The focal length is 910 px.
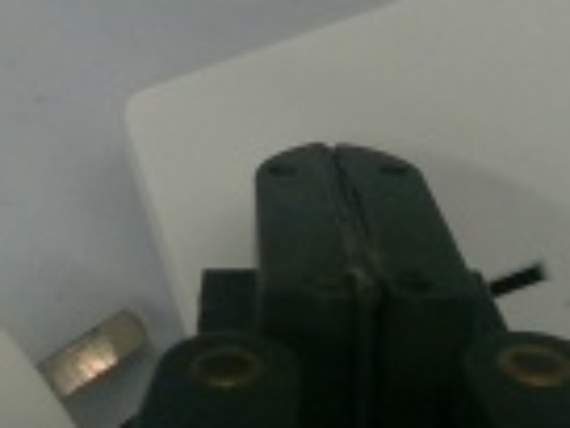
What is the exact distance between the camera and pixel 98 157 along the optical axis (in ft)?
0.479

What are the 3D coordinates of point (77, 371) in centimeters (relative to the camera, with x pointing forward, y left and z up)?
(13.3, 3.1, -2.3)

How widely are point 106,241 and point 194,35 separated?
0.122ft

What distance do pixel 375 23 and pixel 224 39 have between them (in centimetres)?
3.4

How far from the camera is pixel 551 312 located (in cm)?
11.8

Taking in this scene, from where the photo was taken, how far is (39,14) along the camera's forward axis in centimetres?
15.0

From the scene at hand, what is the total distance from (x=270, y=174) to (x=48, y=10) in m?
0.074

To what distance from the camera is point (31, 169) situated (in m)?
0.146

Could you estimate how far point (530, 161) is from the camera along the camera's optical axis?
4.80 inches

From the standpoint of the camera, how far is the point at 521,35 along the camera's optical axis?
0.411 feet

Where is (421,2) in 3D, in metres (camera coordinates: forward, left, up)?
(0.126, -0.019, 0.029)

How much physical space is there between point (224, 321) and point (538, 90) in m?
0.063

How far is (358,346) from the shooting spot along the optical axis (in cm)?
7.8

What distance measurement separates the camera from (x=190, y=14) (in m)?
0.151

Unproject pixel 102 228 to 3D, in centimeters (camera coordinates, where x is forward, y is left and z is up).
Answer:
(14.4, 2.9, -0.2)

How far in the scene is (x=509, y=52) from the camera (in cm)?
12.5

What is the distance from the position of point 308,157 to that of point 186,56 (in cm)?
5.7
